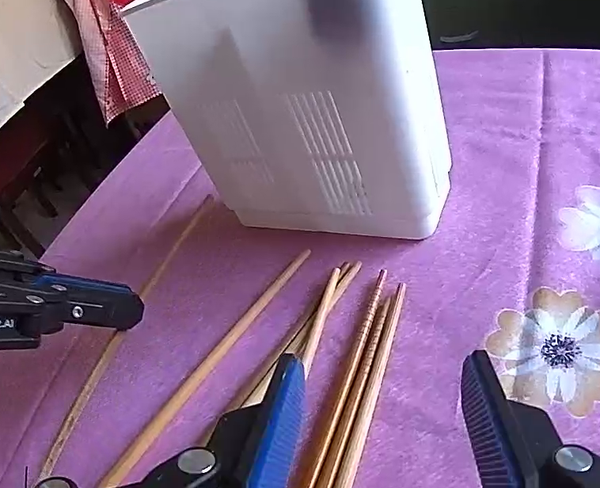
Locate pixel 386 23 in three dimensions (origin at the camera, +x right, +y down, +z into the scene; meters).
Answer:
(0.031, -0.085, 0.172)

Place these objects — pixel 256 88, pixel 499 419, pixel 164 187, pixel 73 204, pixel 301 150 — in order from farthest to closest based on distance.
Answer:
pixel 73 204, pixel 164 187, pixel 301 150, pixel 256 88, pixel 499 419

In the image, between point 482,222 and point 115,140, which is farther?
point 115,140

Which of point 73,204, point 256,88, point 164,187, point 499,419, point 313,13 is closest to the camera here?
point 499,419

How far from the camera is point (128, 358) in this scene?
0.894 feet

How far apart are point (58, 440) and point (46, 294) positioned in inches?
4.75

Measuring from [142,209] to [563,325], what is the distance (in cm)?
32.1

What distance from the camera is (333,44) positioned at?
18.2cm

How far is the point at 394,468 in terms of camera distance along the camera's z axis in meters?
0.17

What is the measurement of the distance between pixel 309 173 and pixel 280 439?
17.3 cm

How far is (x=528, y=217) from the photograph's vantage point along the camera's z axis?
23.9 centimetres

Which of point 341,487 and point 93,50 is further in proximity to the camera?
point 93,50

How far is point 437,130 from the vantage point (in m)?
0.23

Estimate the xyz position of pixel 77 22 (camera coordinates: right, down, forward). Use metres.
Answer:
(-0.600, -0.567, 1.089)

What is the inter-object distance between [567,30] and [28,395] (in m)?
1.88

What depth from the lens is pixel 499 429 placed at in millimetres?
88

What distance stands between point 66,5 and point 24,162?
0.72 meters

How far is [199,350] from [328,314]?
0.244ft

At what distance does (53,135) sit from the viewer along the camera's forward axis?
1788 mm

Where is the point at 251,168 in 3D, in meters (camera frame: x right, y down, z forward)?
(-0.027, -0.041, 0.266)

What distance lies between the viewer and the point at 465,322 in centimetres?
21.0

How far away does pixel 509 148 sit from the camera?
28.4 cm

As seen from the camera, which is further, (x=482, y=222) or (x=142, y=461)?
(x=482, y=222)
